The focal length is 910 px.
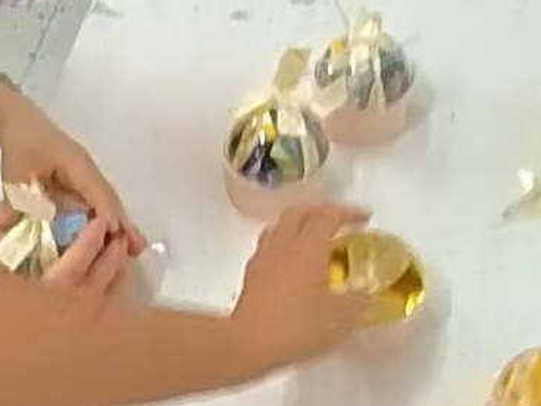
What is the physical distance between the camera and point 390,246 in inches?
25.90

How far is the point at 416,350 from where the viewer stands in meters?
0.65

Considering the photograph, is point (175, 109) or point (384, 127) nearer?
point (384, 127)

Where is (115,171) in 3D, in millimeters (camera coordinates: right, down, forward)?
(-144, -29, 840)

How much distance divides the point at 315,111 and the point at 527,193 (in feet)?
0.59

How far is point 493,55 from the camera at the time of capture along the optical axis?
2.750ft

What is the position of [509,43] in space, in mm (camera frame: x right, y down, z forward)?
(218, -146, 848)

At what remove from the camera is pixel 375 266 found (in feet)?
2.19

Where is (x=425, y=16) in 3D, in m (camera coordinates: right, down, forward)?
(0.144, -0.173, 0.860)

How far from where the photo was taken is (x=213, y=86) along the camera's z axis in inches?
34.23

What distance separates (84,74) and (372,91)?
292 millimetres

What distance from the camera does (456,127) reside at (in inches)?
30.83

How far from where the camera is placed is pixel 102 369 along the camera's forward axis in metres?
0.42

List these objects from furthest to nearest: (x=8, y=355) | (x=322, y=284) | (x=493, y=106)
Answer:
(x=493, y=106) > (x=322, y=284) > (x=8, y=355)

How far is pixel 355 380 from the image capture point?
63.3 cm

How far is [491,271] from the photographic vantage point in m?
0.68

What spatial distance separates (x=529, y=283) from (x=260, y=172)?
8.45 inches

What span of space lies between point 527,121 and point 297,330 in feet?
1.19

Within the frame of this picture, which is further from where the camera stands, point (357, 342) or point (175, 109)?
point (175, 109)

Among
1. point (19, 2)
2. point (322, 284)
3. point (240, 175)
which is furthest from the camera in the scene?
point (19, 2)

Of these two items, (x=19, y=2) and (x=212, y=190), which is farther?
(x=19, y=2)

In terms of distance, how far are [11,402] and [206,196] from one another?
1.476 feet

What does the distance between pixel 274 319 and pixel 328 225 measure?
76 millimetres
